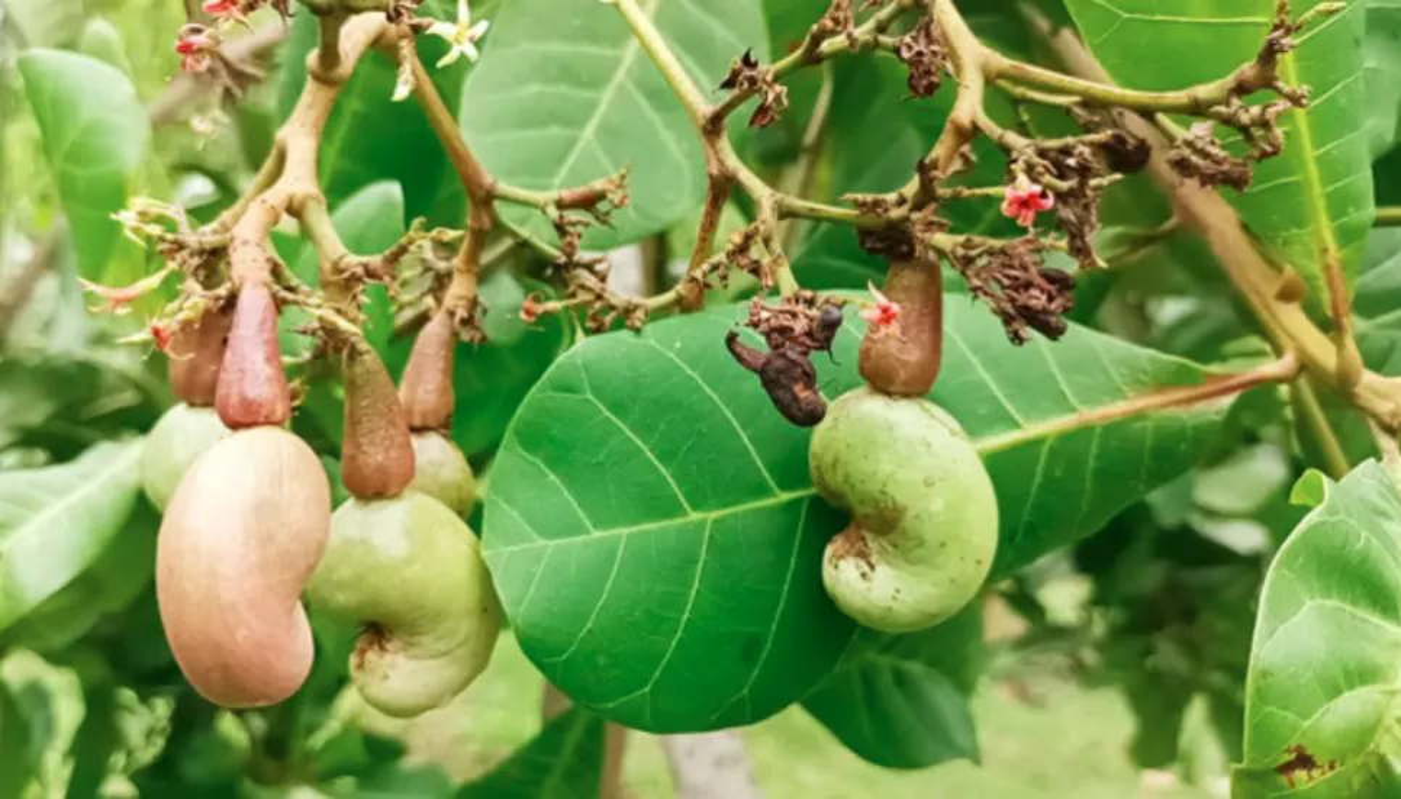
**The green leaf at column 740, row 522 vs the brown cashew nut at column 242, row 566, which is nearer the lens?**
The brown cashew nut

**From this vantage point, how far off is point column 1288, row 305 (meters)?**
0.400m

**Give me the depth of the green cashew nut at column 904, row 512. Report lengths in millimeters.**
314mm

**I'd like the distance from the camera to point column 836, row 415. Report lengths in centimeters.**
32.3cm

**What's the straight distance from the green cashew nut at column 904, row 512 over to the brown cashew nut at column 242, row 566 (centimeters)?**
9.2cm

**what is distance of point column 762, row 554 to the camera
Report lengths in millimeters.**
348mm

